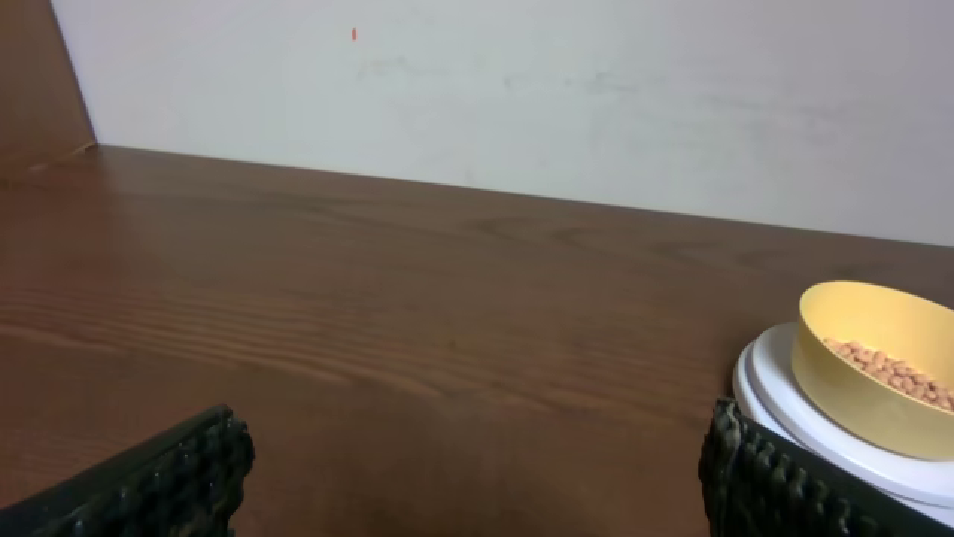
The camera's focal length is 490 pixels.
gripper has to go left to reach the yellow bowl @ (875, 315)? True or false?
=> False.
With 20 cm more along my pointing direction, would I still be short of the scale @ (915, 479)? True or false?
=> False.
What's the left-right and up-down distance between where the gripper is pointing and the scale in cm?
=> The move is 22.9 cm right and 13.8 cm down.
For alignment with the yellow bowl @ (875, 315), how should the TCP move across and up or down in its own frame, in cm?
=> The in-plane displacement from the gripper axis to the yellow bowl @ (875, 315) amounts to 26.5 cm right and 9.7 cm down.
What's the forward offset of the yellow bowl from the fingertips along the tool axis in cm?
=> Roughly 20.4 cm ahead of the tips.
